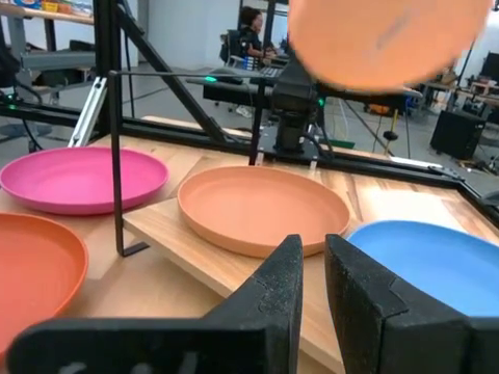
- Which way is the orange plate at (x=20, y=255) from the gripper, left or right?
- left
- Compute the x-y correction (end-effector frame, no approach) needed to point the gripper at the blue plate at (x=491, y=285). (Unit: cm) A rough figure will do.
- 19 cm right, 14 cm down
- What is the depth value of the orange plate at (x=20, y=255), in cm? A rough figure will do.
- around 30 cm
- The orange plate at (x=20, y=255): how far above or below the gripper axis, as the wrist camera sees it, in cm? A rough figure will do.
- 11 cm down
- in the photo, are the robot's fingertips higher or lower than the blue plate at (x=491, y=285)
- higher
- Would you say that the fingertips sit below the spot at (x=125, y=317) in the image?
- no
